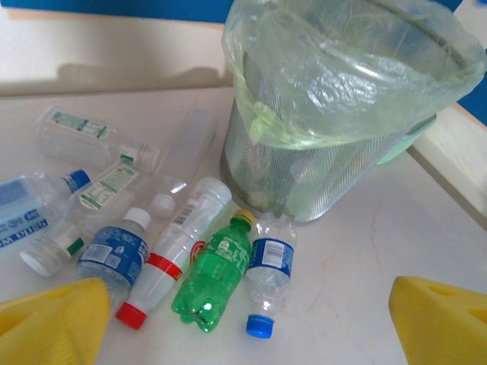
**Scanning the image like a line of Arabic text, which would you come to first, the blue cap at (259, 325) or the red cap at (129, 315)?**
the blue cap

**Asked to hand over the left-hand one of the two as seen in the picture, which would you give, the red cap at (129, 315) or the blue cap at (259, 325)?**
the red cap

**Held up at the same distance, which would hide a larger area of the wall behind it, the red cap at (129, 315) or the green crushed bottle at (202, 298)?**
the green crushed bottle

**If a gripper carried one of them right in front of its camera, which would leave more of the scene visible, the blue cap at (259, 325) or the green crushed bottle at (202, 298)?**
the blue cap

